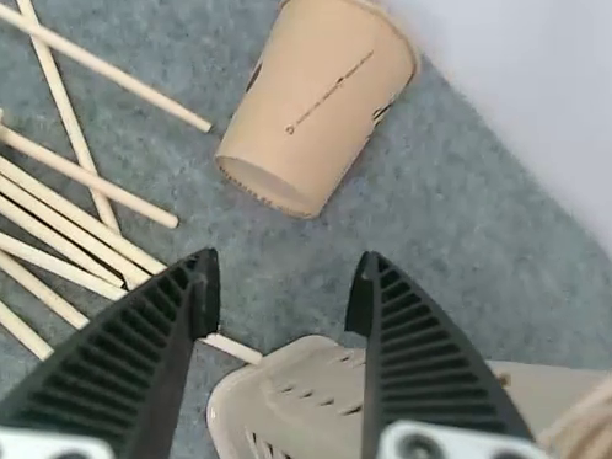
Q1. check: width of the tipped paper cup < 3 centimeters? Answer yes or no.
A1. no

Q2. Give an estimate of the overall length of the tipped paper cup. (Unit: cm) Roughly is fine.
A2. 10

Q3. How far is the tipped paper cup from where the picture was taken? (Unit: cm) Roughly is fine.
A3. 23

